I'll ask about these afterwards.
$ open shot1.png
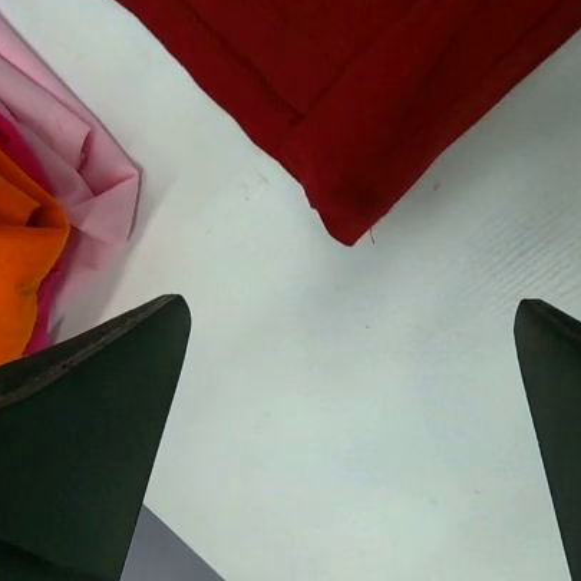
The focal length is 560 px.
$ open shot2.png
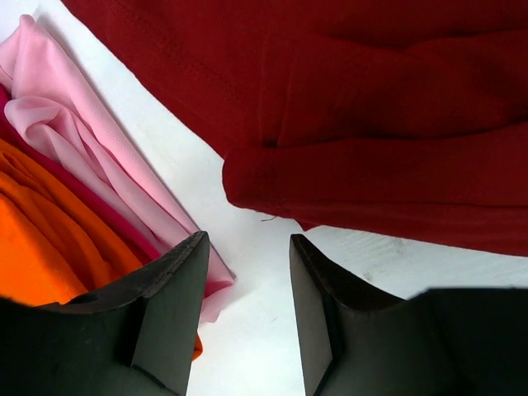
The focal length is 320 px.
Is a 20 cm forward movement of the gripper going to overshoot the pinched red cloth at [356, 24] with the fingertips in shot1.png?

yes

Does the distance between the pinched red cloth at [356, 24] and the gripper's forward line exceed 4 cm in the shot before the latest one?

no

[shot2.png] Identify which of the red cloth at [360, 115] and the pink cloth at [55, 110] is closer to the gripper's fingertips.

red cloth

